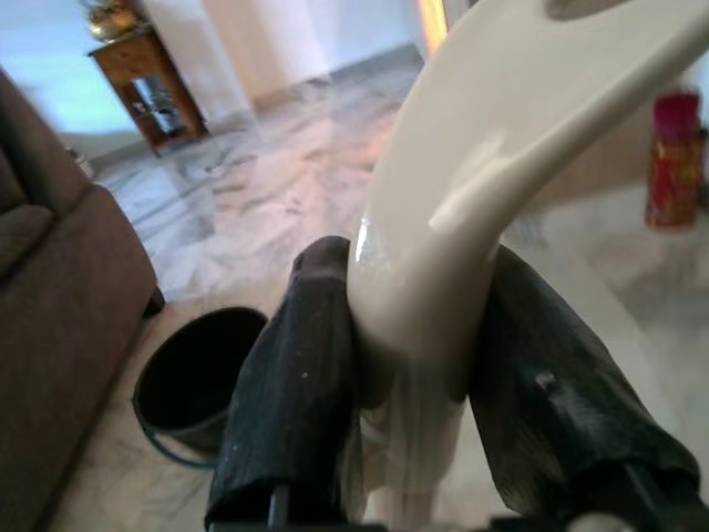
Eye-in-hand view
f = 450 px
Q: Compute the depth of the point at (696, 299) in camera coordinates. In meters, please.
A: 0.879 m, roughly.
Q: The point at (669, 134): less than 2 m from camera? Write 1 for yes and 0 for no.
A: 1
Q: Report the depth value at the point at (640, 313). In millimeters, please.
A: The camera is 895 mm from the point at (640, 313).
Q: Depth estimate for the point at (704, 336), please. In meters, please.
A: Depth: 0.838 m.
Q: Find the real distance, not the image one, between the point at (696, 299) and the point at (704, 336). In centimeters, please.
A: Looks like 7.9 cm.
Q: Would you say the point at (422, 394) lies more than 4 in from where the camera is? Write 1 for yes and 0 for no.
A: 0
